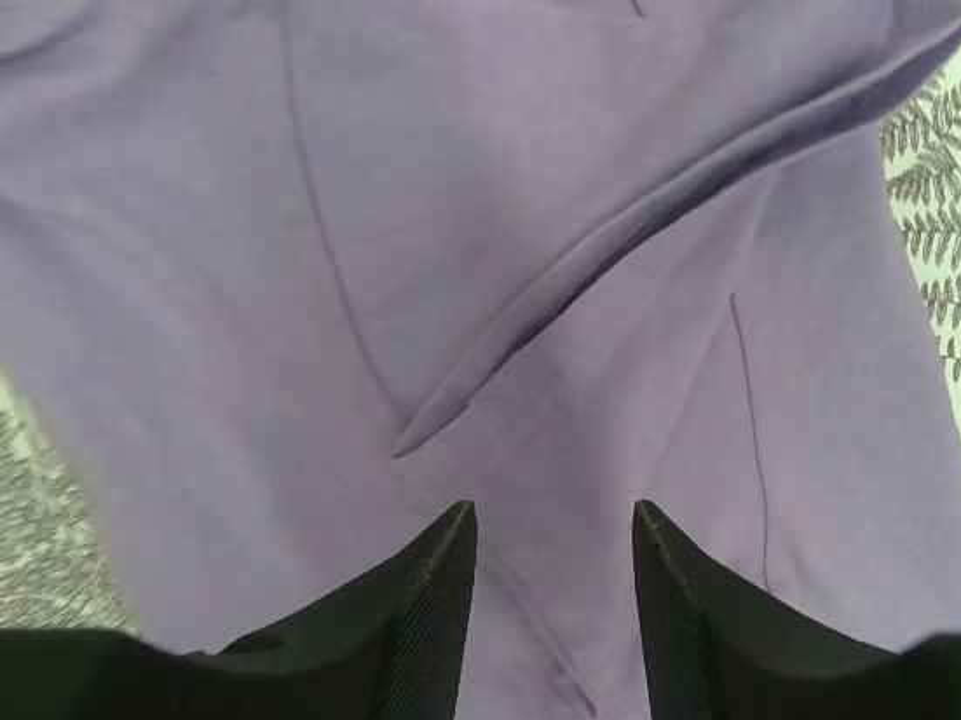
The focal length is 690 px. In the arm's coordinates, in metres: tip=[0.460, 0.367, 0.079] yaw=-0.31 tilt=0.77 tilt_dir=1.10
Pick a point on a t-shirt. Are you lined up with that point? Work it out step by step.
T-shirt: pixel (358, 265)
Spot straight below the gripper: (527, 472)
Gap right in the picture ≈ -0.046 m
Gap up in the picture ≈ 0.058 m
Picture right, in the arm's axes = (cos(yaw), sin(yaw)) = (cos(-0.31), sin(-0.31)) = (0.952, -0.305)
Picture up, in the arm's axes = (-sin(yaw), cos(yaw)) = (0.305, 0.952)
Move = gap right × picture right + gap up × picture up = -0.046 × (0.952, -0.305) + 0.058 × (0.305, 0.952) = (-0.026, 0.069) m
Goal = tip + move = (0.460, 0.367) + (-0.026, 0.069) = (0.434, 0.436) m
Length of the move = √((-0.026)² + 0.069²) = 0.074 m
Lined up (within 0.02 m)? 0.074 ≥ 0.02, so no
